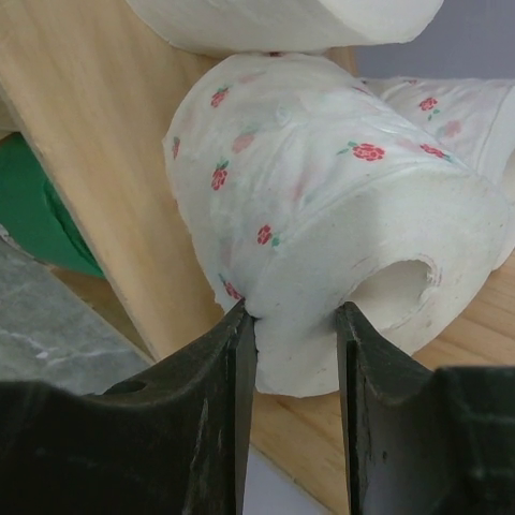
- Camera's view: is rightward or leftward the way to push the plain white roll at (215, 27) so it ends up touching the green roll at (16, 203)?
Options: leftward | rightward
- leftward
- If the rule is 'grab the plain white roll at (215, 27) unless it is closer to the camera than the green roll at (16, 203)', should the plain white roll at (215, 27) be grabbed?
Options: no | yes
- no
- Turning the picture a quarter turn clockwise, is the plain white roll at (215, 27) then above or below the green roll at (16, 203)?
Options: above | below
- below
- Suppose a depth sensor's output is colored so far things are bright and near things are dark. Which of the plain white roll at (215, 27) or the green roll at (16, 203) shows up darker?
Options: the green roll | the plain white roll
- the plain white roll
